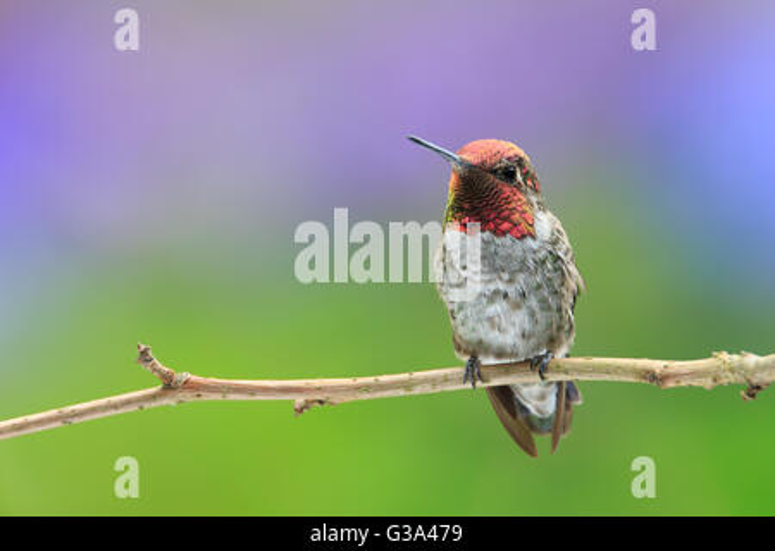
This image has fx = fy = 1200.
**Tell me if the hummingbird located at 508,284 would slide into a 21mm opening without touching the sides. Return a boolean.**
False

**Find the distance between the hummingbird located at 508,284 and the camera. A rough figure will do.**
308mm

